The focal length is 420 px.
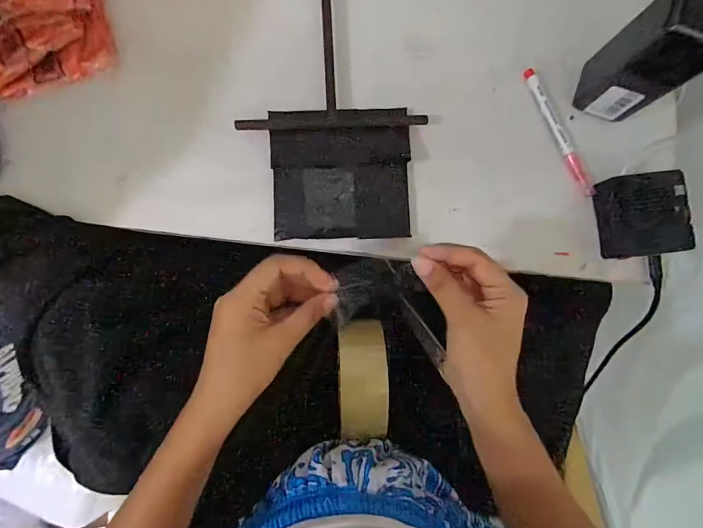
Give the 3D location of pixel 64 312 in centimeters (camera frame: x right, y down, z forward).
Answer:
(-25.7, 4.3, 37.6)

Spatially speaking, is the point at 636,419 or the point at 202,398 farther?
the point at 636,419

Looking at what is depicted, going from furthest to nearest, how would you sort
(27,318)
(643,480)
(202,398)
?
(643,480)
(27,318)
(202,398)

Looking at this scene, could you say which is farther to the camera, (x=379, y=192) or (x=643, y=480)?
(x=643, y=480)

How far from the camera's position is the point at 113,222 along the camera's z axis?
1.279 feet

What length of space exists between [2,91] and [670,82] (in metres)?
0.585

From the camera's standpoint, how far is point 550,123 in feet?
1.366

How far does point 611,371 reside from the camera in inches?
25.87

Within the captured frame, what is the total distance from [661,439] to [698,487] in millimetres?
66

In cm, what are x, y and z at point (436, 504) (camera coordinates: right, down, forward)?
(7.8, 22.1, 38.5)

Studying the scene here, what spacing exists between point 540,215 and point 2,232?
50.0cm

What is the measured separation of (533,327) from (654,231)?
167 millimetres

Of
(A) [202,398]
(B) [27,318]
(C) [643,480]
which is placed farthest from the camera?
(C) [643,480]

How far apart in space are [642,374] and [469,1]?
55.5 cm

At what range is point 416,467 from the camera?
40.2 cm

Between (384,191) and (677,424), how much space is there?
0.502m

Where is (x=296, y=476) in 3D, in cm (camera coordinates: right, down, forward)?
(-5.1, 19.6, 38.9)

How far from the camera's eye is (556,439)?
0.476 metres

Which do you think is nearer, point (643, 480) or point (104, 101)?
point (104, 101)

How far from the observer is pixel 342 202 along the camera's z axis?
0.394 m

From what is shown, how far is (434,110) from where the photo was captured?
0.411m

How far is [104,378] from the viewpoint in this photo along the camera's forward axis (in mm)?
392

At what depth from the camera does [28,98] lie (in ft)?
1.278
